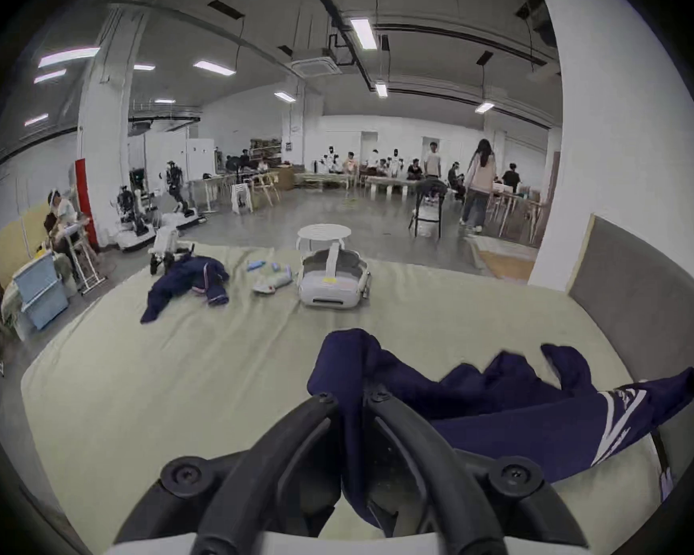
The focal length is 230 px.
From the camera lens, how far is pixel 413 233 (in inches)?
117.78

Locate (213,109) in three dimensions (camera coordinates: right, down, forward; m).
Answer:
(-4.109, -5.242, 4.984)

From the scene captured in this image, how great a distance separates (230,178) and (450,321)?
5182 mm

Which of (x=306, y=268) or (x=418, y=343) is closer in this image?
(x=418, y=343)

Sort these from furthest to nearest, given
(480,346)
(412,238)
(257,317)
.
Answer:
1. (412,238)
2. (257,317)
3. (480,346)

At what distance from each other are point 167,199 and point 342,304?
398.1cm

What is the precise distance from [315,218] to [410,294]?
10.061 ft

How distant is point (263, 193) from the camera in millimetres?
4345

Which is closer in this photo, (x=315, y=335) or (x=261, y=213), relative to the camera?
(x=315, y=335)

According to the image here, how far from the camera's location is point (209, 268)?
598mm

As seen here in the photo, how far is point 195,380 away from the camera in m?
0.355

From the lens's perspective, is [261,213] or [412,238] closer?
[412,238]

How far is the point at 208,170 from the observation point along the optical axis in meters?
4.214

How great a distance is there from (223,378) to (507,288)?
949mm

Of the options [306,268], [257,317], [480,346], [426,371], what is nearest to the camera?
[426,371]

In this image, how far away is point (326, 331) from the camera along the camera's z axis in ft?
1.667

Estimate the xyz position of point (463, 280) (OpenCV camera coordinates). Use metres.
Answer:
(0.429, 0.007, 0.765)

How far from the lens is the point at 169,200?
2886 mm

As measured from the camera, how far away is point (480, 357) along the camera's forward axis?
1.430 ft

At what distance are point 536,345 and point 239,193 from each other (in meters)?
4.558

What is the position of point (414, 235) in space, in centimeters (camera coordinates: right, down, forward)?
(90.0, -57.8, 293.5)

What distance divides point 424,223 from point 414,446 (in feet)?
9.932

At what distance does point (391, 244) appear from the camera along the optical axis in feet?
8.403
